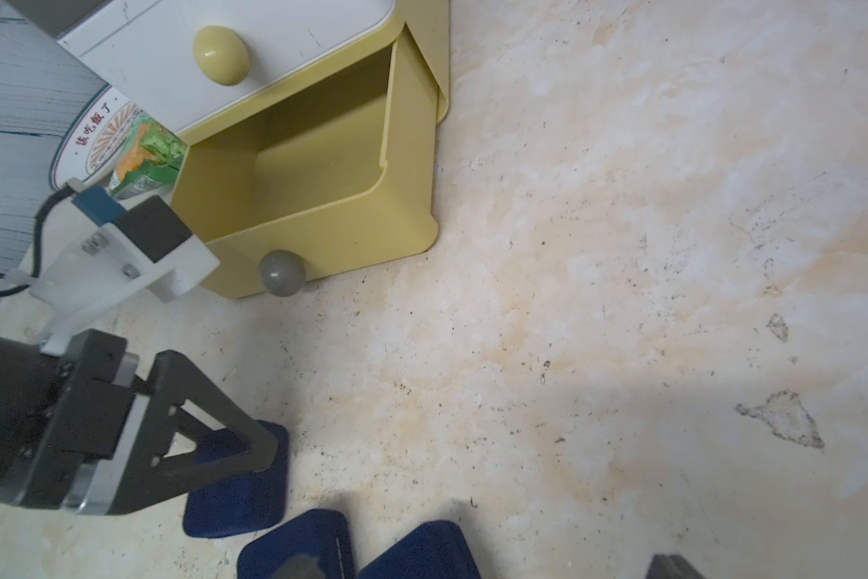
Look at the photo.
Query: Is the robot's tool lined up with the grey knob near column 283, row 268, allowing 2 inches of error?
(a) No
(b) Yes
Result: (a) No
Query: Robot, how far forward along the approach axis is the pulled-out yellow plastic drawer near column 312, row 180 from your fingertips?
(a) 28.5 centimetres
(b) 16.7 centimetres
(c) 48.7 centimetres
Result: (a) 28.5 centimetres
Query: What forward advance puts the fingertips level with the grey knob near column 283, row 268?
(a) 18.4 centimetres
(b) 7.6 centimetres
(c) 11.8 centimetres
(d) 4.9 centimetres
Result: (a) 18.4 centimetres
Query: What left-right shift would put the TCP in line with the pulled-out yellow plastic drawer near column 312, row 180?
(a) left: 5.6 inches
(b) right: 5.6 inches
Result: (a) left: 5.6 inches
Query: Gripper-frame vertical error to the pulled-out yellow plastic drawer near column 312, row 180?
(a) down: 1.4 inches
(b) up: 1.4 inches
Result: (b) up: 1.4 inches
